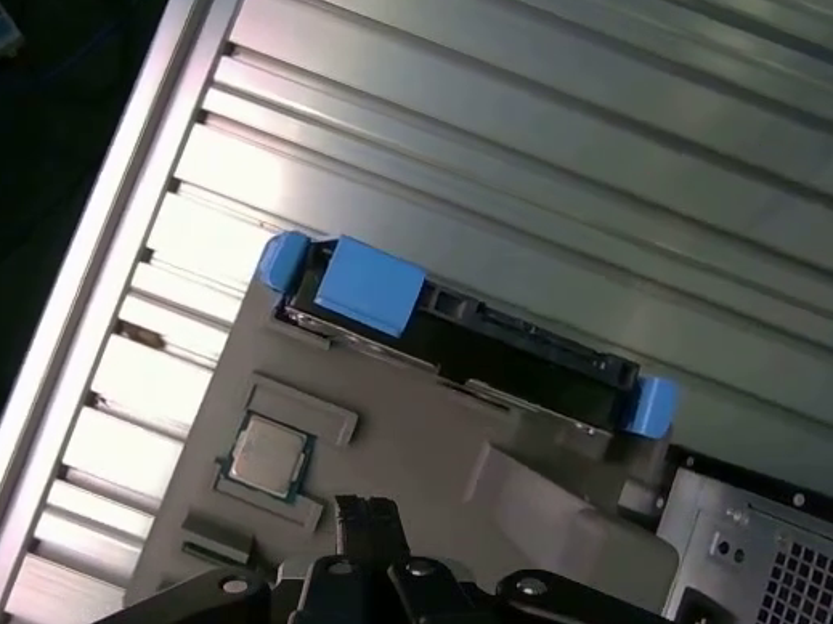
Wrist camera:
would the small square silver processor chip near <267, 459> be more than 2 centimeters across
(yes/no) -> yes
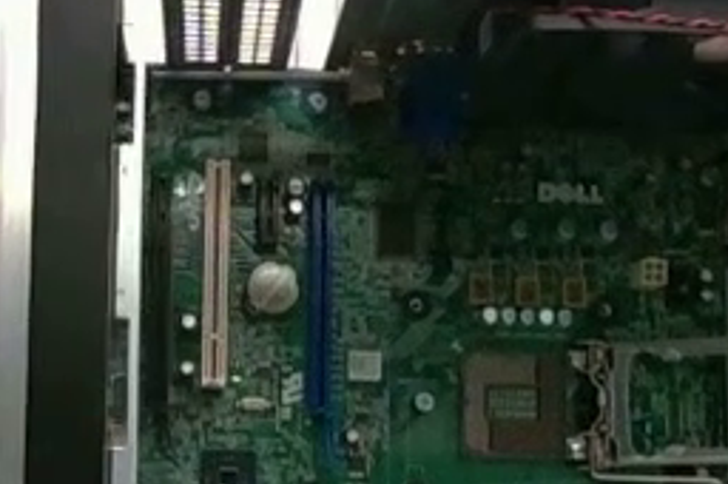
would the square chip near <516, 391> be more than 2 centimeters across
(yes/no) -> yes
